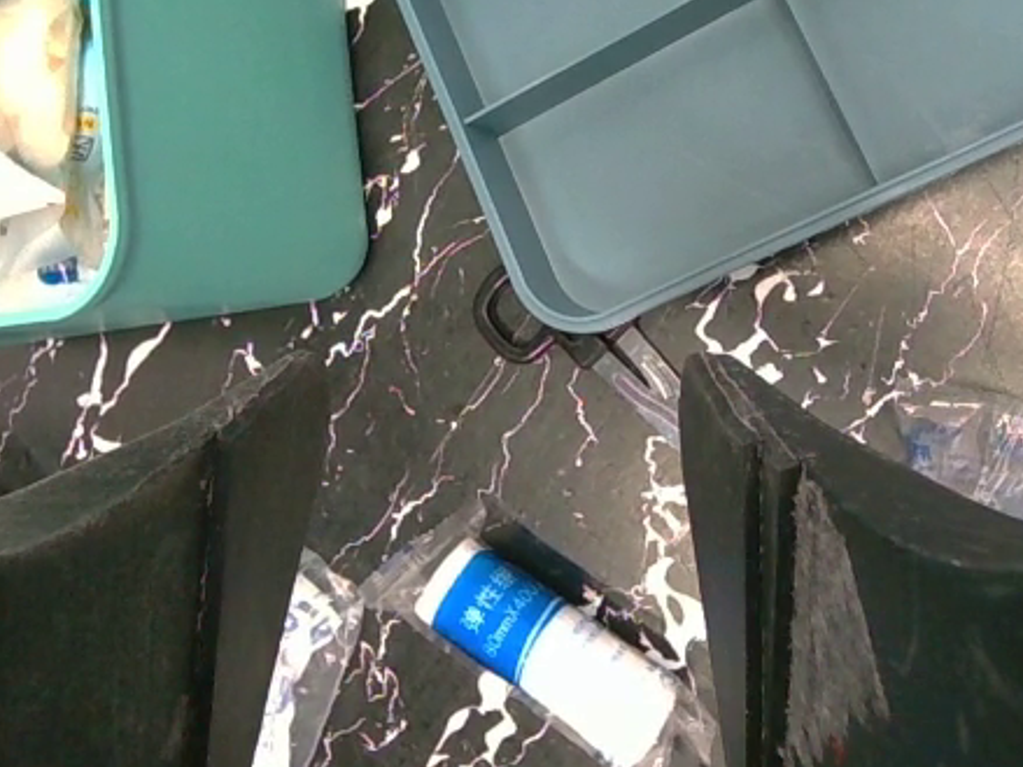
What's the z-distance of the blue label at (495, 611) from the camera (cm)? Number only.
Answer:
28
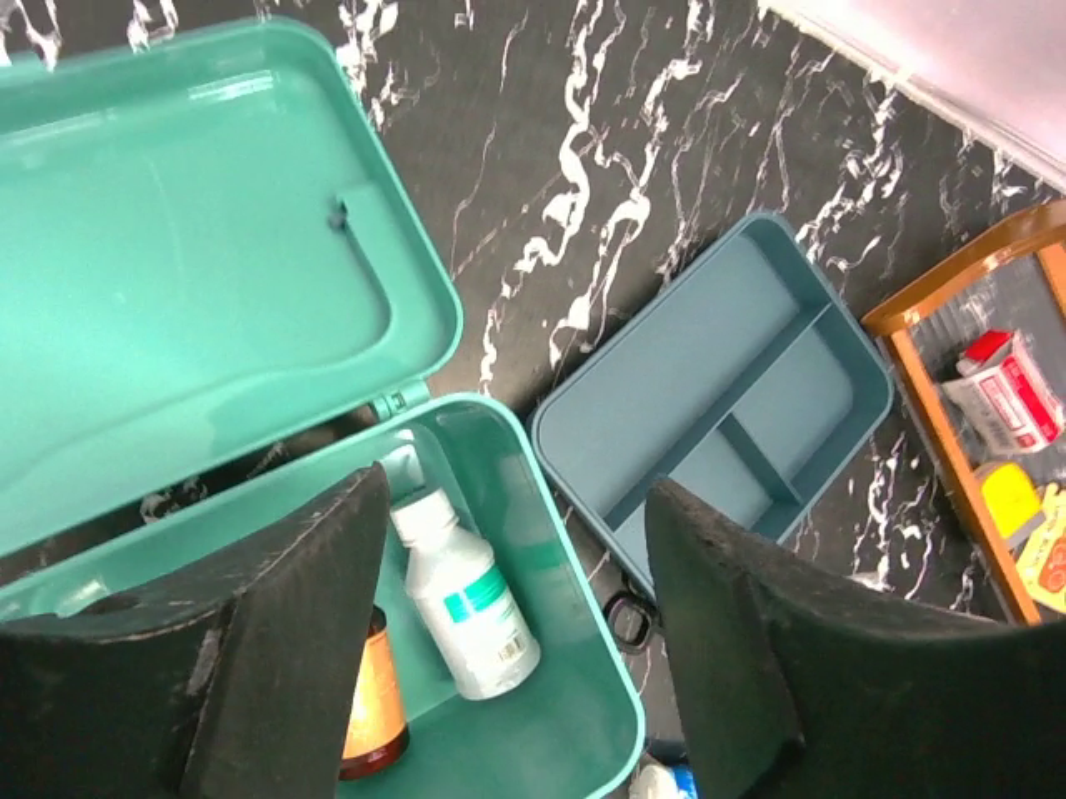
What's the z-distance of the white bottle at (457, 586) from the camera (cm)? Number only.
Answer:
30
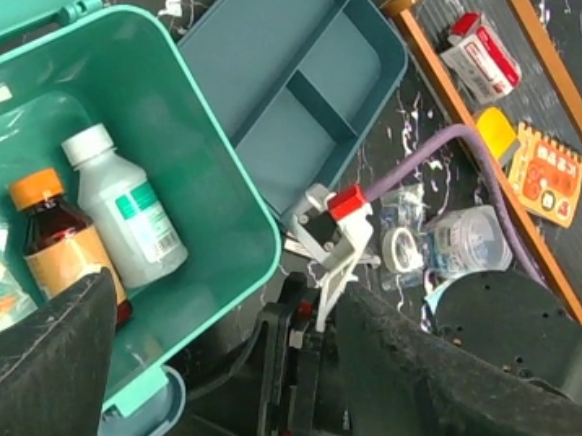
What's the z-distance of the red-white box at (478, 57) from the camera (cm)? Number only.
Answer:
59
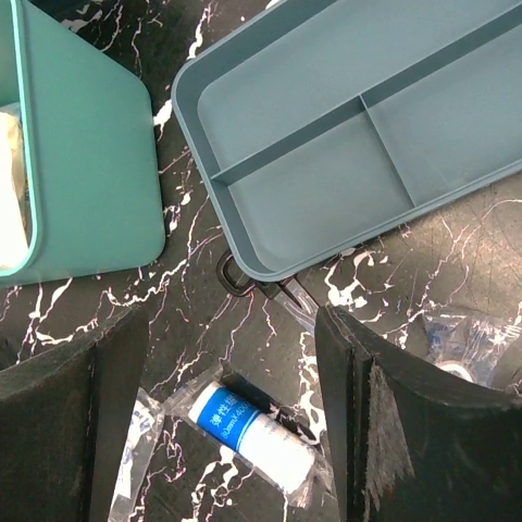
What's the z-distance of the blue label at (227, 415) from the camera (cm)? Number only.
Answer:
27
